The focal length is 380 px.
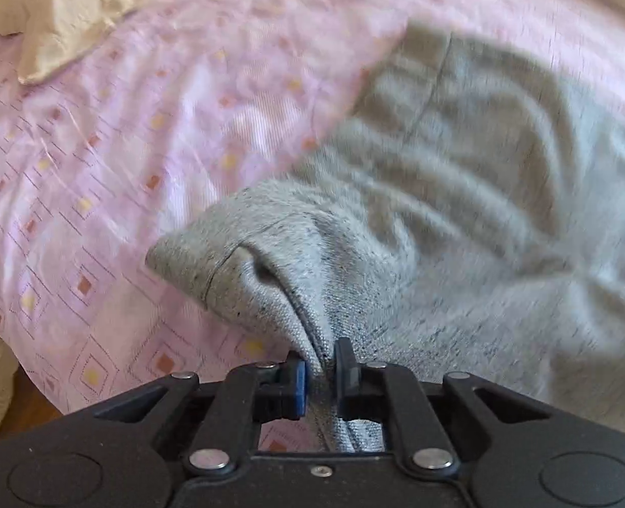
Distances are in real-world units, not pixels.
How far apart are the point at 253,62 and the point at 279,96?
5.4cm

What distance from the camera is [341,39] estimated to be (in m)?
0.319

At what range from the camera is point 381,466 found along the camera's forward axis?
0.059 meters

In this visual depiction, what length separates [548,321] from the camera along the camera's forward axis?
7.15 inches

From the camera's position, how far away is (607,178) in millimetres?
236

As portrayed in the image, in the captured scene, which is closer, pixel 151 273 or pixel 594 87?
pixel 151 273

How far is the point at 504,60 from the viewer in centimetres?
28.5

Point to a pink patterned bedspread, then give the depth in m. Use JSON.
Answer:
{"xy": [90, 156], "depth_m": 0.269}

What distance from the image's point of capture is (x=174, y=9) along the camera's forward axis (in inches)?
14.16

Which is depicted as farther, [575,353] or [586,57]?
[586,57]

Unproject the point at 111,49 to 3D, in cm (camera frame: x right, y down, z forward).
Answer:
(-22.2, -22.5, 33.0)

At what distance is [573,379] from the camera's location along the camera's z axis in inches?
6.71

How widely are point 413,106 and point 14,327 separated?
363 millimetres

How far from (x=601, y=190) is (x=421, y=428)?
0.275 metres

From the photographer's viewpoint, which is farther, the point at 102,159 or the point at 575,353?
the point at 102,159

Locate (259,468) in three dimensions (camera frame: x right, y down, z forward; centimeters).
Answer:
(-0.9, 3.7, 5.8)

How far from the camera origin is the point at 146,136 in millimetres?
274

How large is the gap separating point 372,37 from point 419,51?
54 mm
